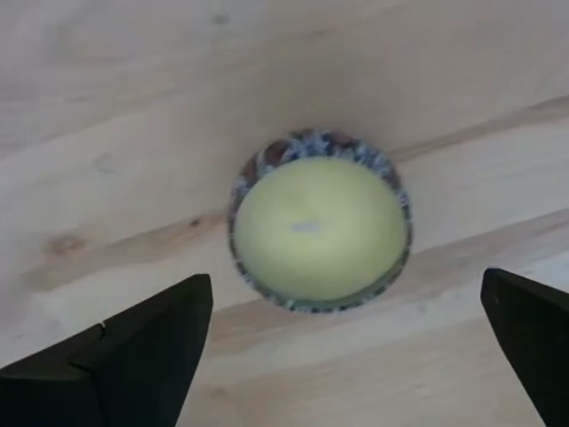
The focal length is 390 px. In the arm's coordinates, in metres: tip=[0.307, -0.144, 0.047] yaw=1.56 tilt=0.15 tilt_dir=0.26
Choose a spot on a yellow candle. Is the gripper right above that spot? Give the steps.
Yellow candle: pixel (320, 224)
Going straight down, the gripper lands at: (336, 240)
Offset right in the picture ≈ -0.005 m
Offset up in the picture ≈ 0.005 m
Picture right, in the arm's axes = (cos(yaw), sin(yaw)) = (cos(1.56), sin(1.56)) = (0.011, 1.000)
Picture up, in the arm's axes = (-sin(yaw), cos(yaw)) = (-1.000, 0.011)
Move = offset right * picture right + offset up * picture up = -0.005 * (0.011, 1.000) + 0.005 * (-1.000, 0.011) = (-0.005, -0.005) m
Goal = tip + move = (0.307, -0.144) + (-0.005, -0.005) = (0.302, -0.149) m
Distance to move = sqrt((-0.005)^2 + (-0.005)^2) = 0.007 m
Lined up (within 0.02 m)? 0.007 < 0.02, so yes
